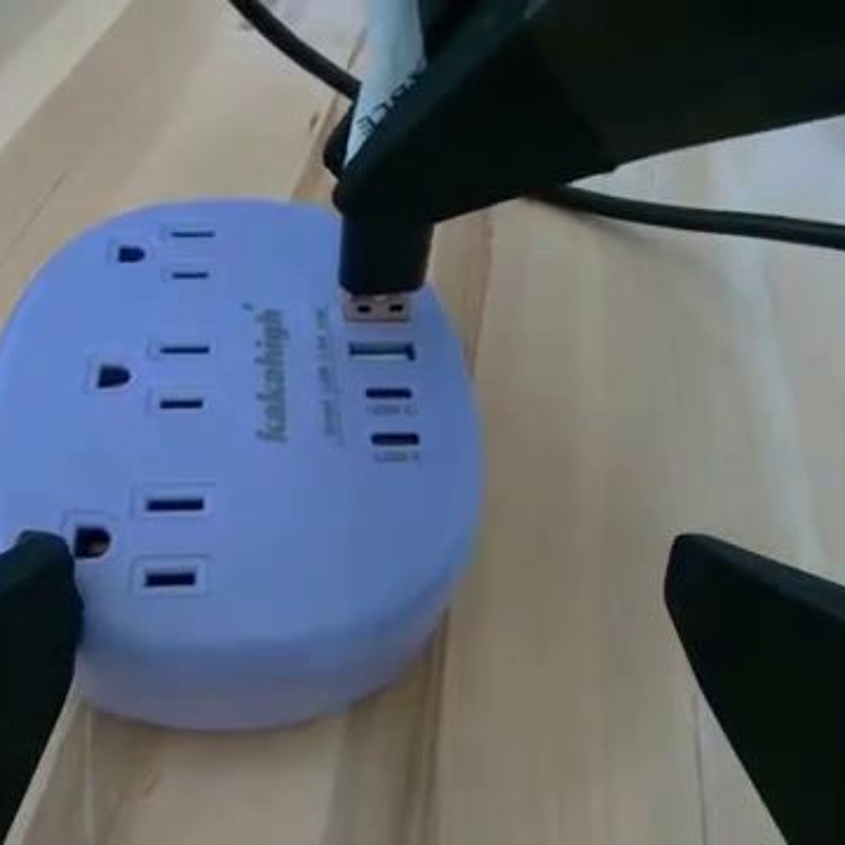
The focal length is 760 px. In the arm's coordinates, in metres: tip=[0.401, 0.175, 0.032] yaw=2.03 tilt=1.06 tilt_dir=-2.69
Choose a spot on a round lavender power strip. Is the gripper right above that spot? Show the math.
Round lavender power strip: at (240, 470)
Where the gripper would land: (385, 563)
Error right in the image: about -0.021 m
Error up in the image: about 0.014 m
Image right, in the arm's axes = (cos(yaw), sin(yaw)) = (cos(2.03), sin(2.03)) = (-0.443, 0.896)
Image up, in the arm's axes = (-sin(yaw), cos(yaw)) = (-0.896, -0.443)
Move = error right * image right + error up * image up = -0.021 * (-0.443, 0.896) + 0.014 * (-0.896, -0.443) = (-0.003, -0.025) m
Goal = tip + move = (0.401, 0.175) + (-0.003, -0.025) = (0.398, 0.150) m
Length of the move = sqrt((-0.003)^2 + (-0.025)^2) = 0.025 m
Lined up (within 0.02 m)? 0.025 >= 0.02, so no
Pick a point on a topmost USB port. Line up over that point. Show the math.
Topmost USB port: at (379, 353)
Where the gripper would land: (385, 563)
Error right in the image: about 0.001 m
Error up in the image: about 0.041 m
Image right, in the arm's axes = (cos(yaw), sin(yaw)) = (cos(2.03), sin(2.03)) = (-0.443, 0.896)
Image up, in the arm's axes = (-sin(yaw), cos(yaw)) = (-0.896, -0.443)
Move = error right * image right + error up * image up = 0.001 * (-0.443, 0.896) + 0.041 * (-0.896, -0.443) = (-0.037, -0.017) m
Goal = tip + move = (0.401, 0.175) + (-0.037, -0.017) = (0.364, 0.158) m
Length of the move = sqrt((-0.037)^2 + (-0.017)^2) = 0.041 m
Lined up to begin with (within 0.02 m)? 0.041 >= 0.02, so no
